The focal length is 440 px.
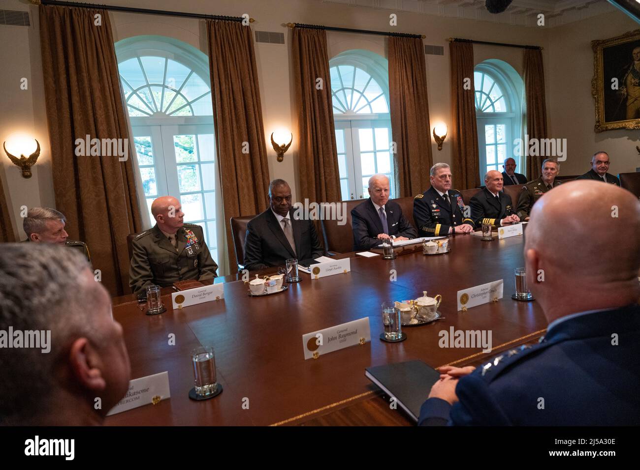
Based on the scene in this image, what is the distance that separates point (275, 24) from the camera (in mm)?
5191

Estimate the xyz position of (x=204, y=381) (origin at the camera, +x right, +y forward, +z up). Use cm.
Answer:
(-33, 123, -41)

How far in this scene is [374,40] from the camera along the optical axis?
5.91 meters

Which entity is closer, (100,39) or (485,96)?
(100,39)

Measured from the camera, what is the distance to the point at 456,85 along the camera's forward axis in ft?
21.5

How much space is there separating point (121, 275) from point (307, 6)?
386cm

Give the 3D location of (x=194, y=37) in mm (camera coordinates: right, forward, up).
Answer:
(-1376, 4781, 2177)

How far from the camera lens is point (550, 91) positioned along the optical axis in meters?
7.81

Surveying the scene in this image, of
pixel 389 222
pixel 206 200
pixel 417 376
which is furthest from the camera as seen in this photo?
pixel 206 200

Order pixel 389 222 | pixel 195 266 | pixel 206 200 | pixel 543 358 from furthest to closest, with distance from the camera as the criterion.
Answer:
1. pixel 206 200
2. pixel 389 222
3. pixel 195 266
4. pixel 543 358

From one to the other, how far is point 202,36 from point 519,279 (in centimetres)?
439

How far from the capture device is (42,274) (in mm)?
563

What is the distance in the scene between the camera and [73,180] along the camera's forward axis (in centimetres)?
422

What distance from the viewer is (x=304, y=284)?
2.39 metres

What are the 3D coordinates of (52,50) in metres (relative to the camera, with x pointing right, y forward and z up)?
(-2.52, 4.09, 1.74)

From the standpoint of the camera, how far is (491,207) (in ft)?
15.1

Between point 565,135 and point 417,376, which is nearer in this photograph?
point 417,376

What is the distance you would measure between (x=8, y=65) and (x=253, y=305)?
3684 mm

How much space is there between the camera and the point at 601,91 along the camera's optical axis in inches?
280

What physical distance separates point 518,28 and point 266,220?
6.38m

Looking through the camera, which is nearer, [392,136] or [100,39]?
[100,39]

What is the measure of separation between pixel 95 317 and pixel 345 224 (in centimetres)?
341

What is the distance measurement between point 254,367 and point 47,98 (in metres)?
3.96
